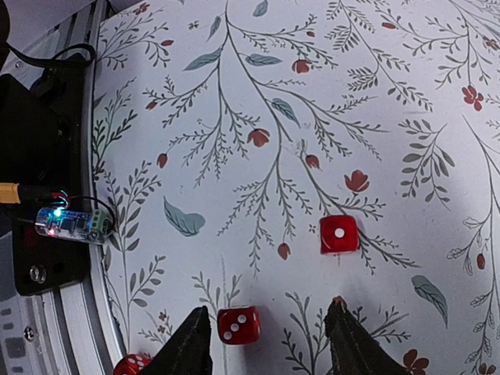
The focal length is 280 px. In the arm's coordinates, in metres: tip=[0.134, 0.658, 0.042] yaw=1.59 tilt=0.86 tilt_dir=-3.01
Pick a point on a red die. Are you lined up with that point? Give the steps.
Red die: pixel (239, 323)
Going straight down, the gripper lands at: (275, 314)
Gap right in the image ≈ -0.014 m
Gap up in the image ≈ -0.003 m
Image right, in the arm's axes = (cos(yaw), sin(yaw)) = (cos(1.59), sin(1.59)) = (-0.019, 1.000)
Image up, in the arm's axes = (-sin(yaw), cos(yaw)) = (-1.000, -0.019)
Move = gap right * image right + gap up * image up = -0.014 * (-0.019, 1.000) + (-0.003) * (-1.000, -0.019) = (0.003, -0.014) m
New position = tip + move = (0.134, 0.658) + (0.003, -0.014) = (0.137, 0.644) m
Length of the move = sqrt(0.003^2 + (-0.014)^2) = 0.014 m
Lined up (within 0.02 m)? 0.014 < 0.02, so yes
